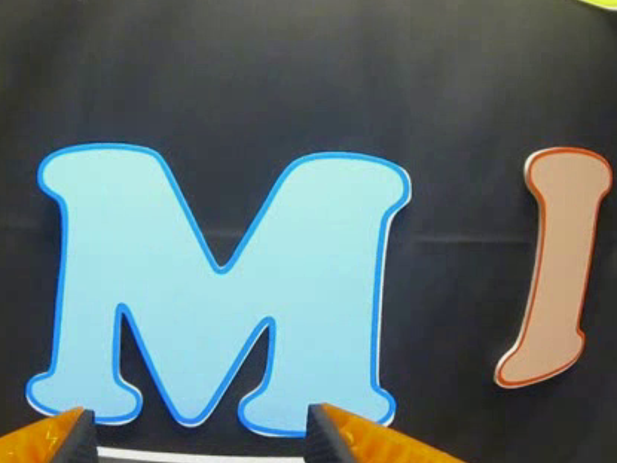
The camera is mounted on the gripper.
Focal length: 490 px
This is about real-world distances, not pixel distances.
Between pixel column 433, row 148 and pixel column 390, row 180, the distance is 6.3 cm.
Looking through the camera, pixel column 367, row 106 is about 43.4 cm away.
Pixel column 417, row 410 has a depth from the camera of 44.7 cm.
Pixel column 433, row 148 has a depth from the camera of 44.2 cm.
